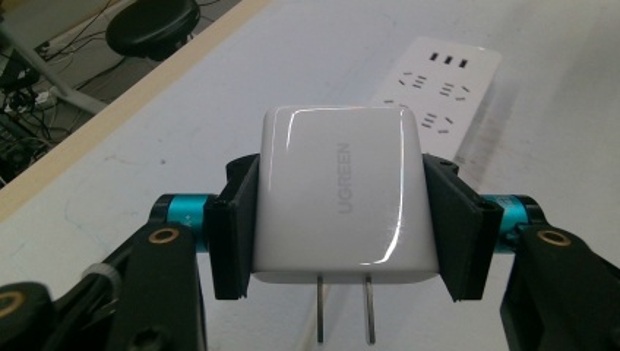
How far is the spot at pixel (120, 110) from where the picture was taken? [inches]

15.1 inches

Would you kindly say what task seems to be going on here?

The gripper seems to be holding a charger by its sides, perhaps to plug it into the power strip on the table.

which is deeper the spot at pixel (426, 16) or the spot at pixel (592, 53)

The spot at pixel (426, 16)

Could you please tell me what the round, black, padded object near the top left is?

It appears to be the seat of a stool.

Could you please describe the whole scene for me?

A black gripper with teal parts is holding a white UGREEN charger with two metal prongs above a pale table. A white power strip with several sockets lies on the table behind it. Beyond the table's edge, there is a dark round stool and a tangle of cables on the floor.

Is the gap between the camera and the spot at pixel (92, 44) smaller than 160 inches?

Yes

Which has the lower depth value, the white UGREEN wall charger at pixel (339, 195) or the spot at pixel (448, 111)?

The white UGREEN wall charger at pixel (339, 195)

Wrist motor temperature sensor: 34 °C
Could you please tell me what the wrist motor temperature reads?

It reads 34 °C.

